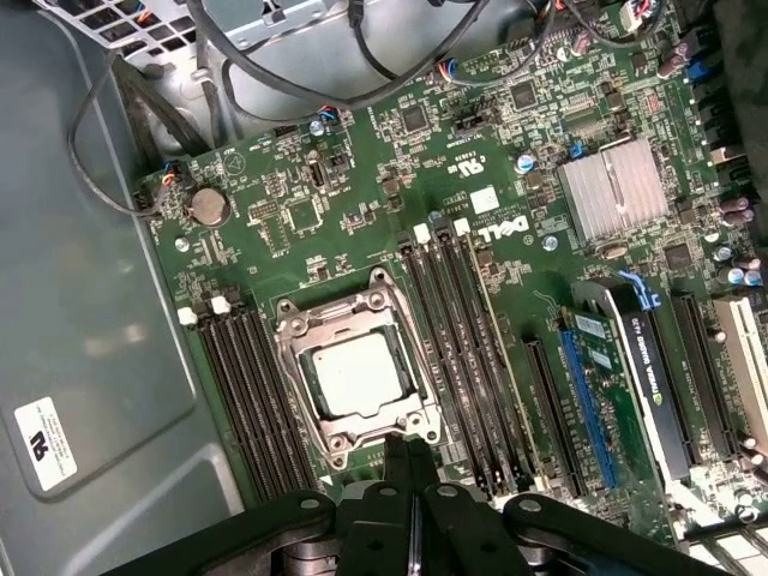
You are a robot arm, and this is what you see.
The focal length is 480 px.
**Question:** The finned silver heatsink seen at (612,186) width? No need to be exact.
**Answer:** Approximately 0.05 meters.

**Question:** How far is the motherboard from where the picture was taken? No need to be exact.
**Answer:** Depth: 0.26 meters.

